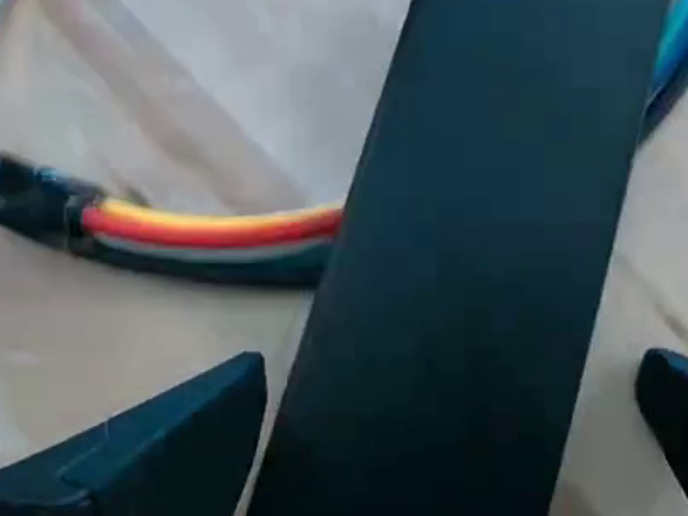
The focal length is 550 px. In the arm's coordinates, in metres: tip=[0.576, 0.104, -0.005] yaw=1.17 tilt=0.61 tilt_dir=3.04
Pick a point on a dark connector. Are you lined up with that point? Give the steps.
Dark connector: pixel (19, 192)
Spot straight below the gripper: (463, 379)
Offset right in the picture: about -0.106 m
Offset up in the picture: about 0.044 m
Picture right, in the arm's axes = (cos(yaw), sin(yaw)) = (cos(1.17), sin(1.17)) = (0.390, 0.921)
Picture up, in the arm's axes = (-sin(yaw), cos(yaw)) = (-0.921, 0.390)
Move = offset right * picture right + offset up * picture up = -0.106 * (0.390, 0.921) + 0.044 * (-0.921, 0.390) = (-0.082, -0.080) m
New position = tip + move = (0.576, 0.104) + (-0.082, -0.080) = (0.494, 0.024) m
Length of the move = sqrt((-0.082)^2 + (-0.080)^2) = 0.115 m
Lined up (within 0.02 m)? 0.115 >= 0.02, so no
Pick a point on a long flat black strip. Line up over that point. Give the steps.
Long flat black strip: pixel (479, 269)
Spot straight below the gripper: (463, 379)
Offset right in the picture: about 0.005 m
Offset up in the picture: about 0.018 m
Picture right, in the arm's axes = (cos(yaw), sin(yaw)) = (cos(1.17), sin(1.17)) = (0.390, 0.921)
Picture up, in the arm's axes = (-sin(yaw), cos(yaw)) = (-0.921, 0.390)
Move = offset right * picture right + offset up * picture up = 0.005 * (0.390, 0.921) + 0.018 * (-0.921, 0.390) = (-0.015, 0.012) m
New position = tip + move = (0.576, 0.104) + (-0.015, 0.012) = (0.561, 0.116) m
Length of the move = sqrt((-0.015)^2 + 0.012^2) = 0.019 m
Already lined up (within 0.02 m)? 0.019 < 0.02, so yes
